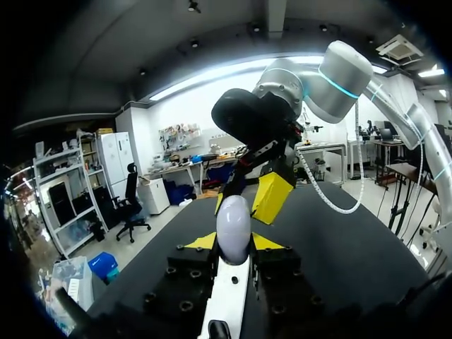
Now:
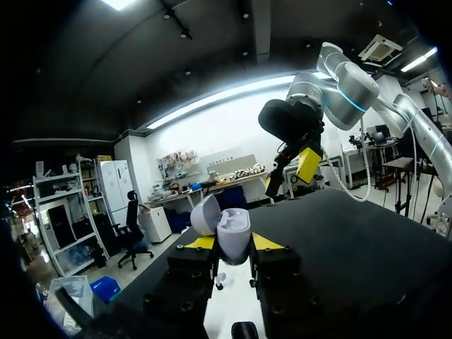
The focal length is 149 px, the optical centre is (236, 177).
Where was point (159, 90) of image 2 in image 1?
[163, 62]
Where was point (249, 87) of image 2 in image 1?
[258, 63]
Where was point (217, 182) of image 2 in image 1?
[217, 156]
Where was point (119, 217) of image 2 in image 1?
[119, 189]
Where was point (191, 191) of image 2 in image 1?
[191, 163]
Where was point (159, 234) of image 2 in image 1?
[158, 205]
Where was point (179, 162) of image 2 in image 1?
[180, 134]
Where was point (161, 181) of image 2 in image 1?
[162, 153]
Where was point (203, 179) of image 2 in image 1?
[204, 151]
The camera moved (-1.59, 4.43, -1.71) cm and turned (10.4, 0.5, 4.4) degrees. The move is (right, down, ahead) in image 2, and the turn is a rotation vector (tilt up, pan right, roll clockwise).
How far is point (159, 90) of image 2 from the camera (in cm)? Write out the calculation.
Match in image 1: (163, 62)
Lens distortion: too large to triangulate
Depth ~ 269.9 cm
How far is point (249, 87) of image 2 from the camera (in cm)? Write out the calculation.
Match in image 1: (258, 63)
Lens distortion: too large to triangulate
Depth ~ 255.7 cm
